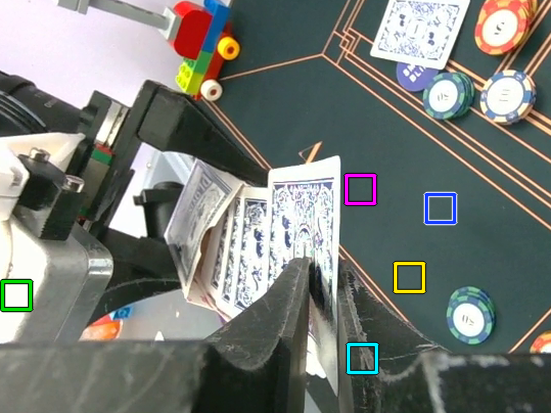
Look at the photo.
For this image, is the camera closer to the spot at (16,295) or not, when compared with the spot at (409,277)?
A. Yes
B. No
A
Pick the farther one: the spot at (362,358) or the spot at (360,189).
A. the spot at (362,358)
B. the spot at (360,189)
B
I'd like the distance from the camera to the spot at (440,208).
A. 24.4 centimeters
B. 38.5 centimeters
B
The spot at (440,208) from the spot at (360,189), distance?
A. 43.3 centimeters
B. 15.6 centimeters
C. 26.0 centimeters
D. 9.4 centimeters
D
